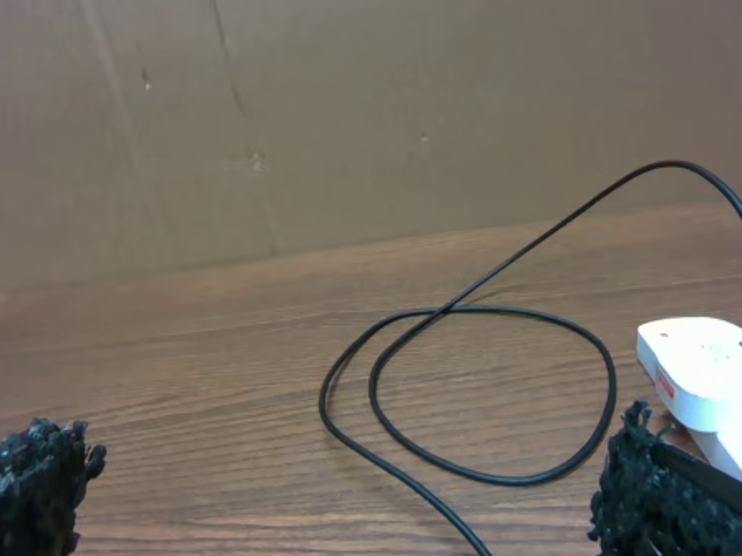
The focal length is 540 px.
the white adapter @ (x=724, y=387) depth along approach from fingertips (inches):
6
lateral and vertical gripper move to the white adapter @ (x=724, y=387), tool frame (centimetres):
19 right / 10 down
